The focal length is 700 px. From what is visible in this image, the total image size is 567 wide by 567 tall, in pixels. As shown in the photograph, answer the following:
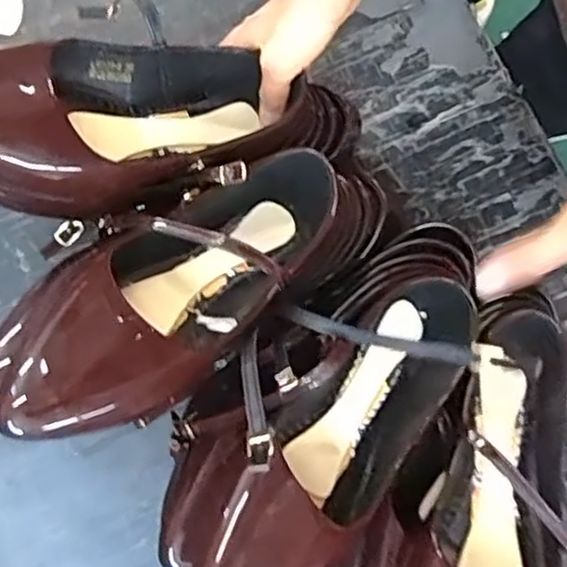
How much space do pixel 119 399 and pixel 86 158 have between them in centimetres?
12.8

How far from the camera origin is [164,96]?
415mm

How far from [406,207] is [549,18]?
0.287 meters

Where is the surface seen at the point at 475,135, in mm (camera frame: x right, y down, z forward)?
(156, -122, 588)

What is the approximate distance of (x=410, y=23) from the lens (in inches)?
23.24

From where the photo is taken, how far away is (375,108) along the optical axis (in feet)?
1.899

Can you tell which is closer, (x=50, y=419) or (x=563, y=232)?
(x=50, y=419)

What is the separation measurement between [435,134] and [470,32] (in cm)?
9.4

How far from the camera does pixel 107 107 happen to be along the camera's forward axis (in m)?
0.393

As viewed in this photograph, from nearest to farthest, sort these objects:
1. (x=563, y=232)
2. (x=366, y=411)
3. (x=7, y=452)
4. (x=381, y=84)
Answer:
(x=563, y=232), (x=366, y=411), (x=7, y=452), (x=381, y=84)

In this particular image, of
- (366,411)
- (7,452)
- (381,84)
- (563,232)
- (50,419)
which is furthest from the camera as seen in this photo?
(381,84)

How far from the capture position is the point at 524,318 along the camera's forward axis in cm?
45.1

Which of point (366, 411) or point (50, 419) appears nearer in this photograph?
point (50, 419)

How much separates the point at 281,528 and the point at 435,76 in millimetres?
396

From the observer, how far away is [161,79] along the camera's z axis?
15.94 inches

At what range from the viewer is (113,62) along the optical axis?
382 mm

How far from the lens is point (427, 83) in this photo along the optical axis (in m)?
0.588

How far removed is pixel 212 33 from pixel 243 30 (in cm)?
14.1

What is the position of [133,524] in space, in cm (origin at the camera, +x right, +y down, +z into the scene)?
(-11.3, 17.8, 52.6)

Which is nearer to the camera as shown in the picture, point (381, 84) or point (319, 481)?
point (319, 481)

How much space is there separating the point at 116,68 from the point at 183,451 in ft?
0.713

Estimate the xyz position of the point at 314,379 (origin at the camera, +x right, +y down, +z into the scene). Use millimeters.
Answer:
(15, 48, 361)

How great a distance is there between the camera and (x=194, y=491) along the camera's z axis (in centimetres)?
36.9
